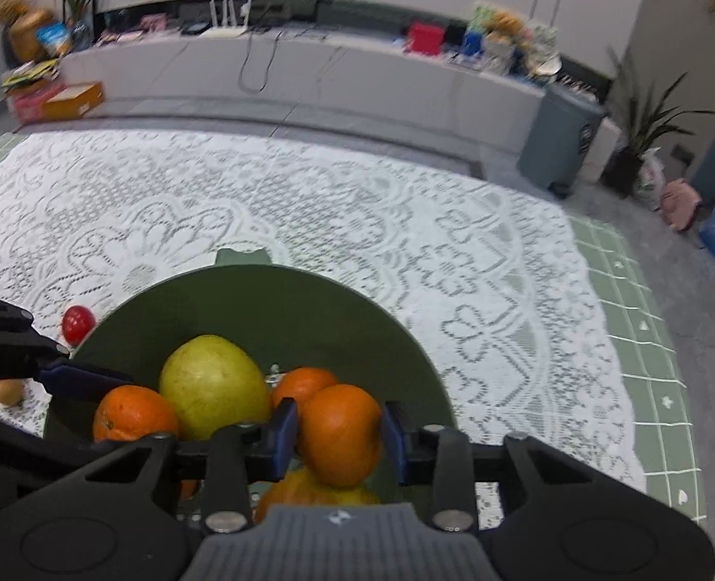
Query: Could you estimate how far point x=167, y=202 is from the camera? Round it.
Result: 37 centimeters
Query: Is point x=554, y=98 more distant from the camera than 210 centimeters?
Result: nope
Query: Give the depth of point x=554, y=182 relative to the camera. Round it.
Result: 135 centimeters
